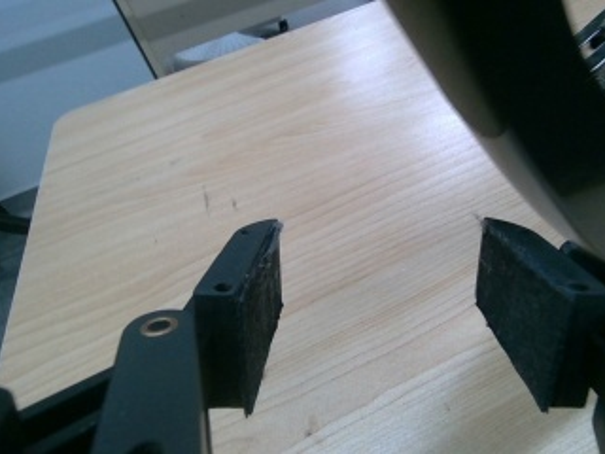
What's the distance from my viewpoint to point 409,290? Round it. 0.23 metres
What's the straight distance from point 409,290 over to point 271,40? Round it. 0.43 metres
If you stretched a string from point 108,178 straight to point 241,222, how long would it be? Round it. 0.16 metres
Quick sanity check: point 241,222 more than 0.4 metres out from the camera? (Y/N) N
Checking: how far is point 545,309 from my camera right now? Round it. 0.07 metres
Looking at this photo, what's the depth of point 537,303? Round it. 0.08 metres
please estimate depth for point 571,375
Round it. 0.07 metres
